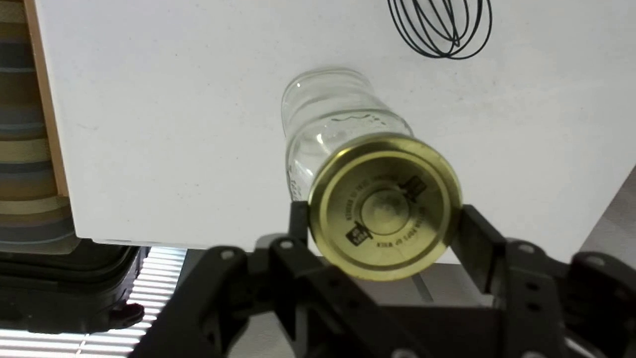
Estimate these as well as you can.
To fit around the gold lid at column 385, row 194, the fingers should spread 6.3 cm.
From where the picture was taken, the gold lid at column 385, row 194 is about 15.3 cm away.
